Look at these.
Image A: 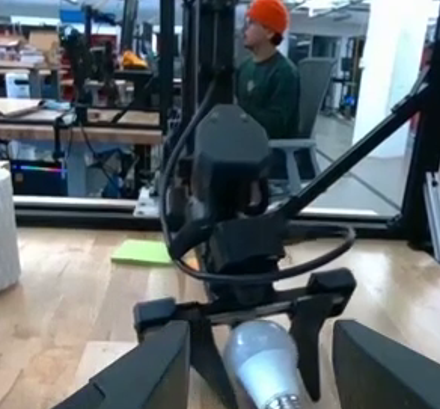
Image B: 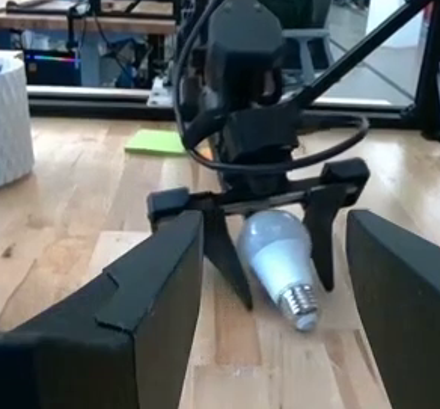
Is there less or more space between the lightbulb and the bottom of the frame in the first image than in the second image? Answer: less
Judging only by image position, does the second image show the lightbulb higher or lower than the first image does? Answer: higher
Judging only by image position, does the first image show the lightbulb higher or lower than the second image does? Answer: lower
